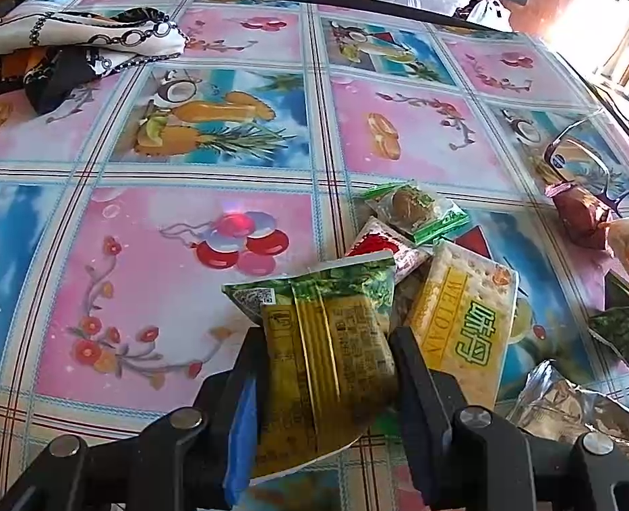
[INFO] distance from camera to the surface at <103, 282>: 17.9 cm.
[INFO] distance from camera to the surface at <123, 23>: 27.5 cm.
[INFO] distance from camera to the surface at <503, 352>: 16.5 cm.
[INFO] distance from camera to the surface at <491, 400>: 15.0 cm.
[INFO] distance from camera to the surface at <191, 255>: 19.6 cm.
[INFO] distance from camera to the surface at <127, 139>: 24.1 cm.
